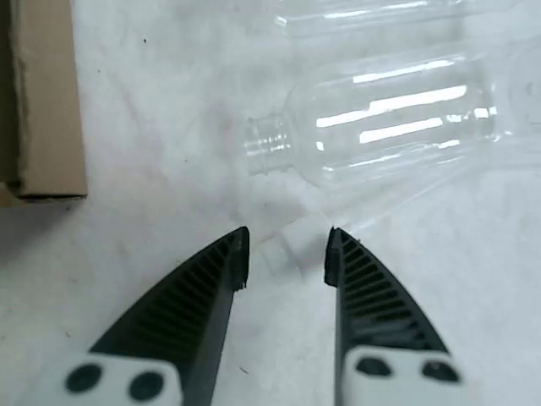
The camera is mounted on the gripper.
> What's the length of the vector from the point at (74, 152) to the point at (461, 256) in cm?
roughly 15.8 centimeters
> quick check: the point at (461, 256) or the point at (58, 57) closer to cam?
the point at (58, 57)
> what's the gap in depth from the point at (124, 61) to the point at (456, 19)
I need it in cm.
roughly 2.7 centimeters
